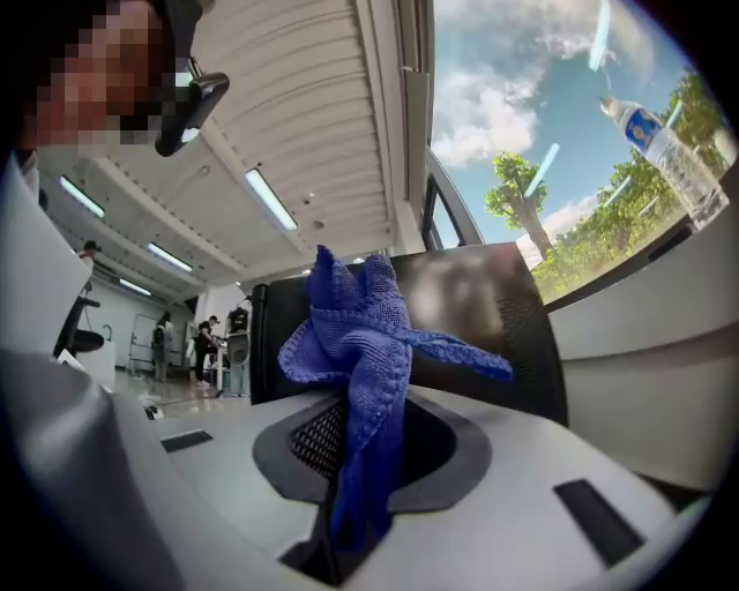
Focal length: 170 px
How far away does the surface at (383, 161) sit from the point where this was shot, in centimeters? 203.3
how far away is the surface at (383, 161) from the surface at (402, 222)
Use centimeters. 89.8
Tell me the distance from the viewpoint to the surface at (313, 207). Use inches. 109.5
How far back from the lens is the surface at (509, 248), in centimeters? 18.2
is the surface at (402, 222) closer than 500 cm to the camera Yep
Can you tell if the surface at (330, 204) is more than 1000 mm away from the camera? Yep
